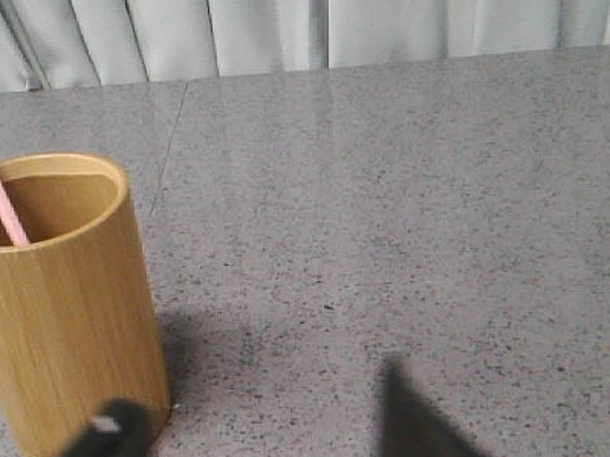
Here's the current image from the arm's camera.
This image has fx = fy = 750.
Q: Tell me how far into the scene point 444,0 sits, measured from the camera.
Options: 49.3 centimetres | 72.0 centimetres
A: 72.0 centimetres
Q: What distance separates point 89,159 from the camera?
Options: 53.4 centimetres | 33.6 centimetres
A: 33.6 centimetres
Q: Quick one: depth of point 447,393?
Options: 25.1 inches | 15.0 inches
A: 15.0 inches
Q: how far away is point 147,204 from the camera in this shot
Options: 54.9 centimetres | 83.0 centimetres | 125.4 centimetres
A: 54.9 centimetres
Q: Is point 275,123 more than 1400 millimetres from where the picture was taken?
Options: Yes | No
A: No
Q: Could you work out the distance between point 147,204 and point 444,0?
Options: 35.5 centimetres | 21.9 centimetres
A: 35.5 centimetres
